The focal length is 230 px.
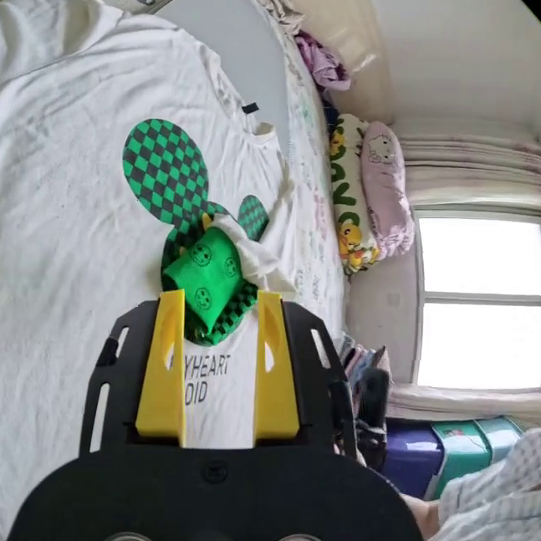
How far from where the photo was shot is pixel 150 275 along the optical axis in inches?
6.61

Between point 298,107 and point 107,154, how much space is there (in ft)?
2.642

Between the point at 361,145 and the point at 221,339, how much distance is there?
4.587 ft

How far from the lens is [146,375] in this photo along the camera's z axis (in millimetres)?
67

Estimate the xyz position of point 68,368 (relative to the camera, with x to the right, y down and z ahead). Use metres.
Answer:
(-0.122, 0.060, 0.100)

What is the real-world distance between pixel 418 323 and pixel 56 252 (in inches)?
66.79

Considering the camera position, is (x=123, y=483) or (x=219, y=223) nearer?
(x=123, y=483)

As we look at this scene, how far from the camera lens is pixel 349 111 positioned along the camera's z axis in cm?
151.4

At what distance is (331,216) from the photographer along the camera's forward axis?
1.017 meters

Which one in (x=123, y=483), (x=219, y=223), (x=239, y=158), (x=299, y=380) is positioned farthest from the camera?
(x=239, y=158)

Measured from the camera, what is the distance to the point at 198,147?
231mm

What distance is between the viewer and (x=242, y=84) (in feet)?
1.123

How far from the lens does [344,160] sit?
1.160 meters

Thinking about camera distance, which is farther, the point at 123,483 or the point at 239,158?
the point at 239,158

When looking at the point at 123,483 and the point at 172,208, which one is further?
the point at 172,208

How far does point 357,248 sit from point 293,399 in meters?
1.165

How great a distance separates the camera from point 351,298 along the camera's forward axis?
1.566 meters

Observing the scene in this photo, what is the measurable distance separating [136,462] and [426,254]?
6.523 ft

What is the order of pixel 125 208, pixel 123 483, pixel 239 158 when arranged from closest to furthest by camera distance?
pixel 123 483 < pixel 125 208 < pixel 239 158

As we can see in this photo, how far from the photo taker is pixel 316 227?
72.3 cm

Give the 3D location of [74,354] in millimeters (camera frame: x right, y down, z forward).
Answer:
(-121, 52, 105)

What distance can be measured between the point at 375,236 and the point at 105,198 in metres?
1.155

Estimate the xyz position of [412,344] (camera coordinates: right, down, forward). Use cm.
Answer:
(92.0, 44.0, 132.6)
